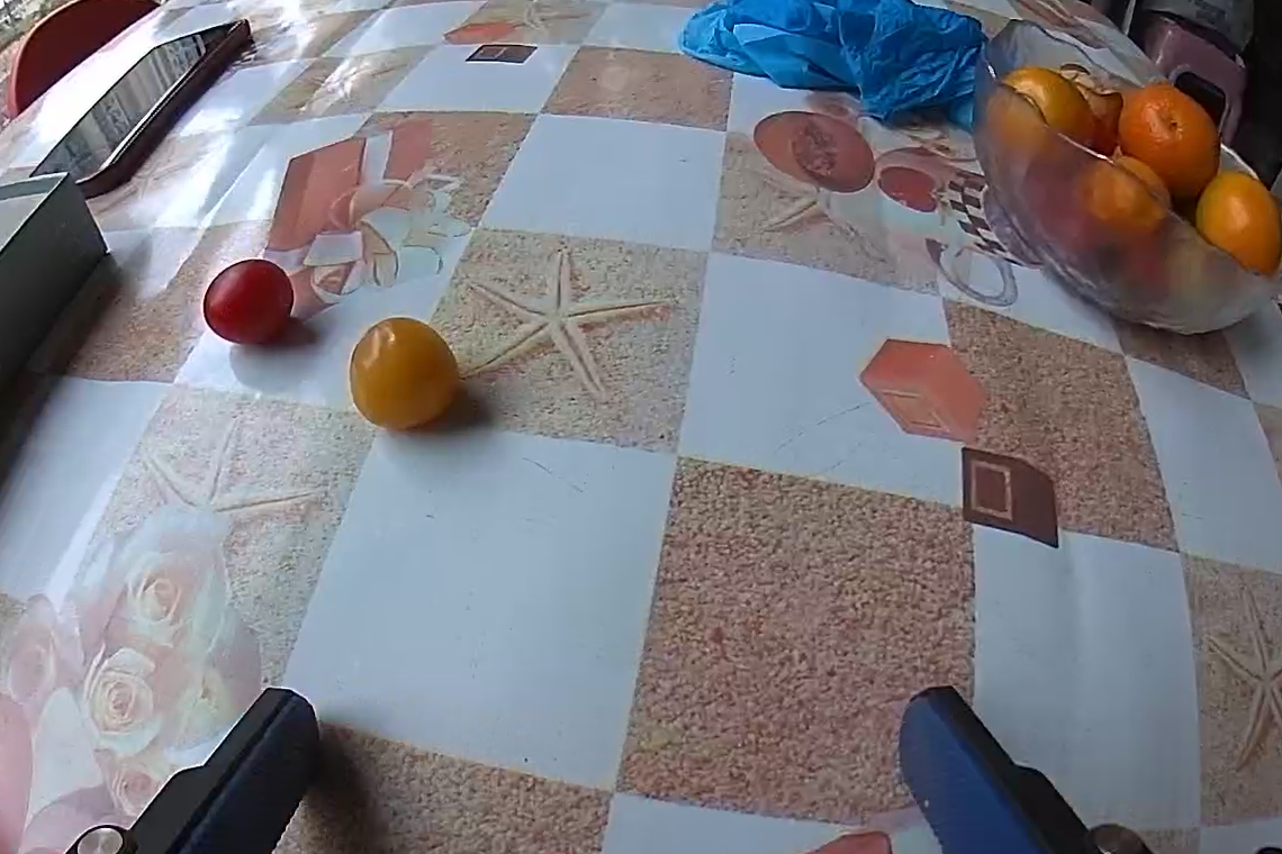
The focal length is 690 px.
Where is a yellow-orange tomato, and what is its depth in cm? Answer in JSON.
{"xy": [400, 369], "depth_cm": 13.1}
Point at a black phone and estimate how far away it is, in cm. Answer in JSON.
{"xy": [107, 145], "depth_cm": 21.8}
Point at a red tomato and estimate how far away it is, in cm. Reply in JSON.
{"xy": [251, 298], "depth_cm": 14.5}
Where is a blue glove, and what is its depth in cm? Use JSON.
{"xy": [845, 29], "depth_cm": 19.7}
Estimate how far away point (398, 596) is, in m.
0.124
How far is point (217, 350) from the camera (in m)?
0.157
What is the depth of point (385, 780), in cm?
10.7
